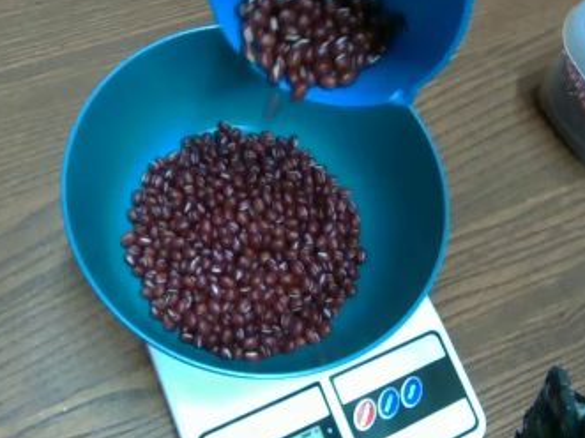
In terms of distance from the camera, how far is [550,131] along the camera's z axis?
1.386 ft

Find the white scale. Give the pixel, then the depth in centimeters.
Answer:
[405,394], 30.5 centimeters

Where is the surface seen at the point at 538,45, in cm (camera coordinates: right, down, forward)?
(19.3, -13.7, 45.7)

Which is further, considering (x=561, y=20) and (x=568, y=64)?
(x=561, y=20)

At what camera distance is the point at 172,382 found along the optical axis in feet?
0.924

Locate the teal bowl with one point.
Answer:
(94, 193)

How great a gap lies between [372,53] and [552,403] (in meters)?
0.143

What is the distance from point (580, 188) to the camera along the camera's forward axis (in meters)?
0.407

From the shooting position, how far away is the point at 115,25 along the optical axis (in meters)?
0.387

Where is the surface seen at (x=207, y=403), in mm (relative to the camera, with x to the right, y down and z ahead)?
(-42, 91, 281)

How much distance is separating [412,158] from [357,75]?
8.2 centimetres

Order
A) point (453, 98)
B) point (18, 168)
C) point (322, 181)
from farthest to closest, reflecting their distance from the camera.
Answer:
point (453, 98) → point (18, 168) → point (322, 181)

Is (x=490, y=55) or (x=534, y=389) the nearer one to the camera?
(x=534, y=389)

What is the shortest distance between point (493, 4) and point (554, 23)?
5.2cm

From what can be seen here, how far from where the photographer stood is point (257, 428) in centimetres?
28.2

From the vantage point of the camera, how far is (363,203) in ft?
1.016

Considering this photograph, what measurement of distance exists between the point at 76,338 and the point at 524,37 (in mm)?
394

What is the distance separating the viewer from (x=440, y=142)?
39.9cm

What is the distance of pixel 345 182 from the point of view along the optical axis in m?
0.317
